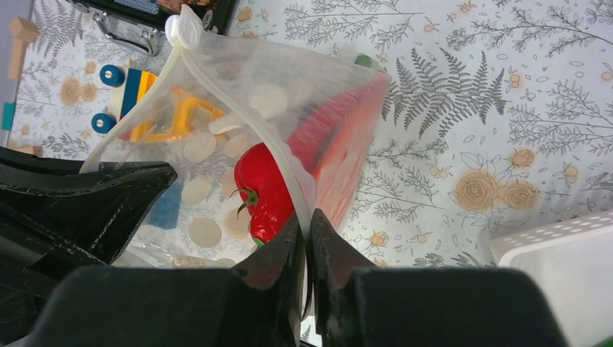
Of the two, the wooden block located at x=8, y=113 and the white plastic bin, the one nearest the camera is the white plastic bin.
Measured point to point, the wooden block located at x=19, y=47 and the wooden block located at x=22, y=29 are 5 centimetres apart.
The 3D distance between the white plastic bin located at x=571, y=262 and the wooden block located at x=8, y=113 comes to 85 centimetres.
